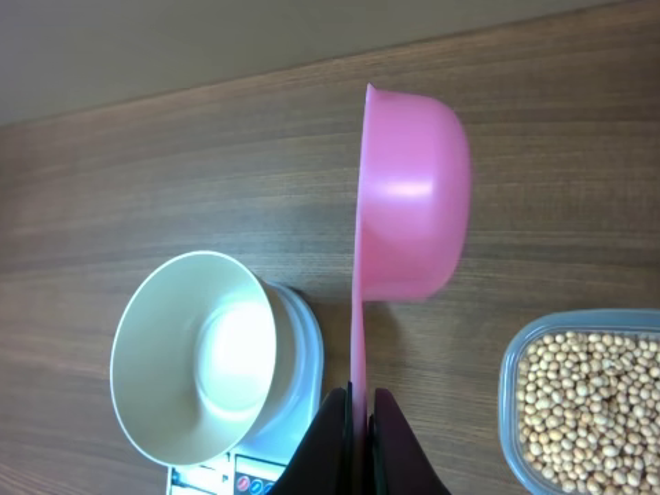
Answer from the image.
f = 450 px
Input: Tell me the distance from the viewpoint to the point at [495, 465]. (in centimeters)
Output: 33.0cm
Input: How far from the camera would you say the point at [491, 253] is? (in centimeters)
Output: 37.3cm
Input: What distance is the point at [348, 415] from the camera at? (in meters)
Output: 0.080m
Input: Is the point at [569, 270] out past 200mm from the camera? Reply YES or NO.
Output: YES
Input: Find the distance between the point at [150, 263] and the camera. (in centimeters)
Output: 55.5cm
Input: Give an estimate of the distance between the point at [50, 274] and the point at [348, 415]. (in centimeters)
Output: 67.7cm
